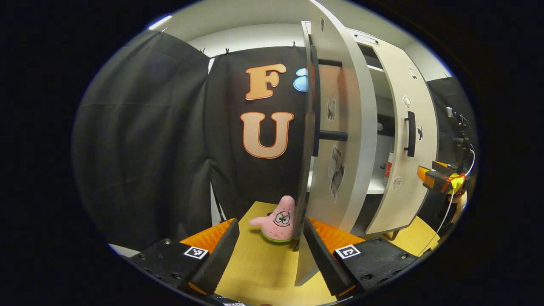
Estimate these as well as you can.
Check whether the camera can see a plush toy. (yes/no)
Yes
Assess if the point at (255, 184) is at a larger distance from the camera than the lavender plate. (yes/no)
Not in the image
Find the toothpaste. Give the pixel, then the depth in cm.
Not in frame
What distance is there between the point at (215, 99) and the point at (281, 71) in cm? Digits only.
50.5
At what distance from the camera does the point at (287, 157) appear in cm? Digits only.
82.1
